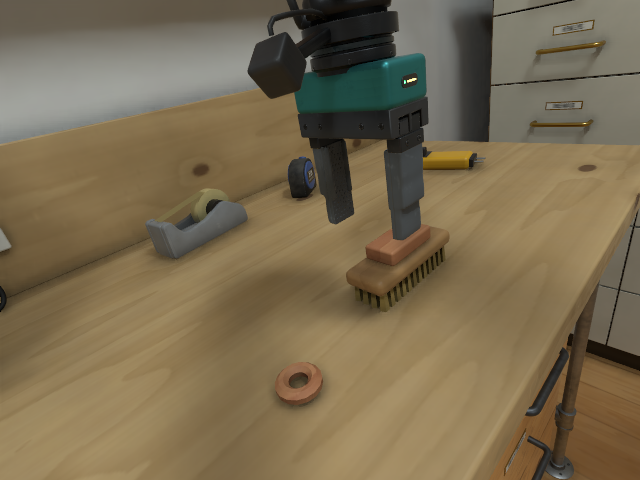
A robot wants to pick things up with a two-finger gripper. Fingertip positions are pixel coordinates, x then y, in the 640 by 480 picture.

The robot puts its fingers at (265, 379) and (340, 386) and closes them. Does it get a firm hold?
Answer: Yes

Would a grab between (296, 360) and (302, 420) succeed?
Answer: Yes

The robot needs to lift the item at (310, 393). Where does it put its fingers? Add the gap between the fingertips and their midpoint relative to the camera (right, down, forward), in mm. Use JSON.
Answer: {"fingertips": [[263, 399], [335, 375]], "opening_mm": 59, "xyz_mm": [-16, 116, 284]}

